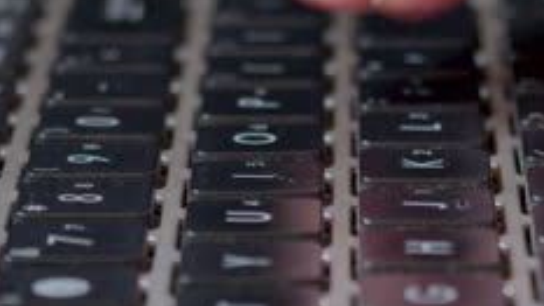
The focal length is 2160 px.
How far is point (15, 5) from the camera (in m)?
0.295
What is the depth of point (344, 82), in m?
0.279
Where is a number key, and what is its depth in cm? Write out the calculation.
Position in the image: (78, 241)
Opposite edges: (8, 244), (145, 241)
Apparent size = sqrt((145 - 8)**2 + (244 - 241)**2) = 137 px
Actual size ~ 1.6 cm
Distance from the camera = focal length * actual size / apparent size = 2160 * 1.6 / 137 = 25.2 cm
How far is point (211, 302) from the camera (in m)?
0.235
